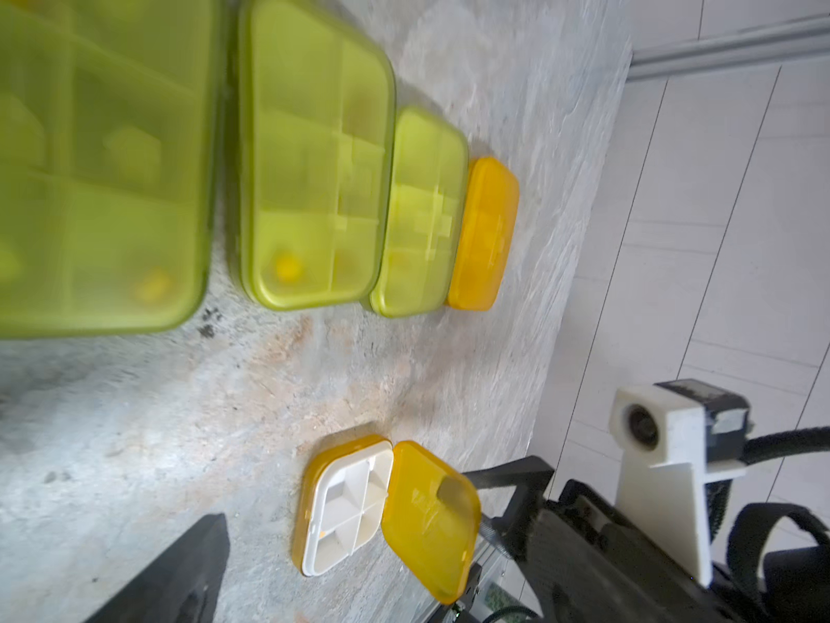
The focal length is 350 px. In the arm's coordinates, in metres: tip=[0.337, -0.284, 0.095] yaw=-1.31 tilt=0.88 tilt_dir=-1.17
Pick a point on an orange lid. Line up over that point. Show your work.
Orange lid: pixel (494, 189)
Spot straight below the gripper: (230, 413)
Gap right in the image ≈ 0.181 m
Gap up in the image ≈ 0.079 m
Image right, in the arm's axes = (cos(yaw), sin(yaw)) = (cos(-1.31), sin(-1.31)) = (0.258, -0.966)
Image up, in the arm's axes = (-sin(yaw), cos(yaw)) = (0.966, 0.258)
Move = gap right × image right + gap up × image up = 0.181 × (0.258, -0.966) + 0.079 × (0.966, 0.258) = (0.123, -0.154) m
Target = tip + move = (0.337, -0.284) + (0.123, -0.154) = (0.460, -0.438) m
Distance to move = √(0.123² + (-0.154)²) = 0.197 m
Lined up to begin with (within 0.02 m)? 0.197 ≥ 0.02, so no
